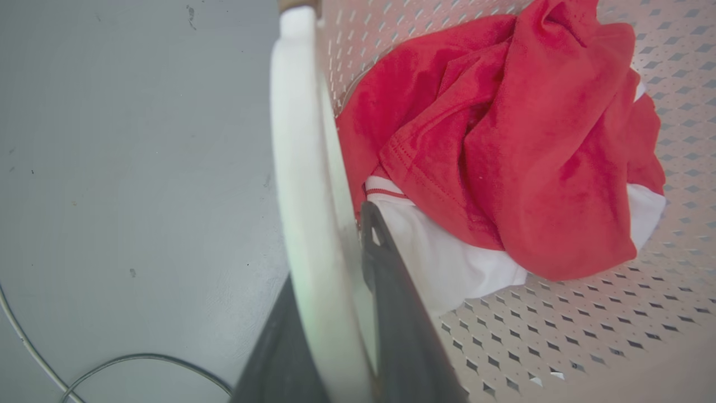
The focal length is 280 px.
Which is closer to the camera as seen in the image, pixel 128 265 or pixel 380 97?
pixel 380 97

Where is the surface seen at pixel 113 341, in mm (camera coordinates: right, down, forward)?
(-345, 216, 371)

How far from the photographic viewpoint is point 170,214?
399 millimetres

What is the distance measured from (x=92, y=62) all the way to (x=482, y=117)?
606 millimetres

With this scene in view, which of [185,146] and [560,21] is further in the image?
[185,146]

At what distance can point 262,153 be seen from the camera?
0.416 metres

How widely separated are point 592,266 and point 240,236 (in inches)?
15.68

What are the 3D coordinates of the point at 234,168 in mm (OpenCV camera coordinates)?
(-183, -31, 410)

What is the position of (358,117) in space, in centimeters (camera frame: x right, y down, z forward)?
(0.1, -5.7, 21.8)

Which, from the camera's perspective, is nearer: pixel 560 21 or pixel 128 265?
pixel 560 21

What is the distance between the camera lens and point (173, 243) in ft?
1.292

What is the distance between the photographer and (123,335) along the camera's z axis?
14.67 inches

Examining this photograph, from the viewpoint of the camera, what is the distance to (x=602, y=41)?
0.641 feet

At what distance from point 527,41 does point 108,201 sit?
1.788 ft

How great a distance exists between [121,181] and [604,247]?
577mm

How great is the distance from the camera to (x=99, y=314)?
1.230ft

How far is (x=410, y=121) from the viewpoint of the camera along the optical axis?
205 millimetres

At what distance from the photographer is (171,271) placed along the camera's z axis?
38.9 centimetres

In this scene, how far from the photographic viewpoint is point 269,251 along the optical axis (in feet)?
1.307

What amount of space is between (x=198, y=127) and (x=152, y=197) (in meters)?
0.124

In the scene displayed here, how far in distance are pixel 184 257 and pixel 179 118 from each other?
0.219 metres
